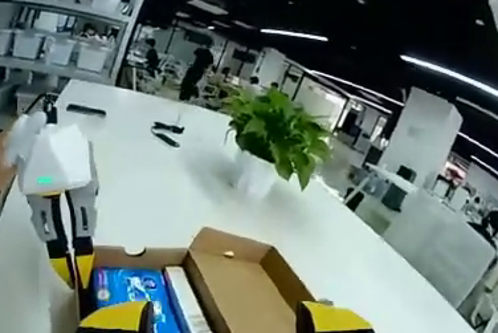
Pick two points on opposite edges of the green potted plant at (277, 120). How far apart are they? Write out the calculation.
Real size ~ 25.6 cm
Edges: (274, 87), (284, 178)
Apparent size = sqrt((284 - 274)**2 + (178 - 87)**2) = 92 px
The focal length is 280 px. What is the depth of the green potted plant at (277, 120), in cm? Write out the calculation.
Depth = focal length * real size / apparent size = 280 * 25.6 / 92 = 77.9 cm
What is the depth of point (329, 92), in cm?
513.3
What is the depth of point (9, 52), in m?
1.813
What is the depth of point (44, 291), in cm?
31.1
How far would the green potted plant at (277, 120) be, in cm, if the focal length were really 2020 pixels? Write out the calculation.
Depth = focal length * real size / apparent size = 2020 * 25.6 / 92 = 562.1 cm
